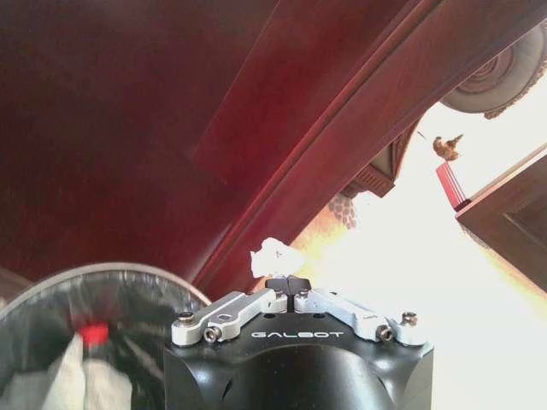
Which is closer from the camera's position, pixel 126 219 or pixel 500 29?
pixel 500 29

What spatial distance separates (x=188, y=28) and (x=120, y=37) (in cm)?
11.5

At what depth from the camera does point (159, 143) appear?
2.123 feet

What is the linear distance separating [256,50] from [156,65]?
176 millimetres

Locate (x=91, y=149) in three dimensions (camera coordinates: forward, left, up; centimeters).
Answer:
(59.8, 32.4, 10.4)

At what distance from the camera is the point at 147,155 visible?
636 mm

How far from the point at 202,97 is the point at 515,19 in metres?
0.478

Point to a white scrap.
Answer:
[273, 257]

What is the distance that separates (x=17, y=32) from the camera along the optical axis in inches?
21.52

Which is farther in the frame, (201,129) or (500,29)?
(201,129)

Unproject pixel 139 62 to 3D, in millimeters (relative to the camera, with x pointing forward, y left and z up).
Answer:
(571, 225, 251)

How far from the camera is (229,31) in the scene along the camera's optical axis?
0.538 metres

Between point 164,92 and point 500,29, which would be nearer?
point 500,29

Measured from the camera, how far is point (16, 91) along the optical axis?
0.562 meters

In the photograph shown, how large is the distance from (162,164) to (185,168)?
1.69 inches

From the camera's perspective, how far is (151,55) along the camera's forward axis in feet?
1.852

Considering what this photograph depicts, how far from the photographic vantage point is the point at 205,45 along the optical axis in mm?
552

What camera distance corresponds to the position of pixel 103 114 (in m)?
0.612
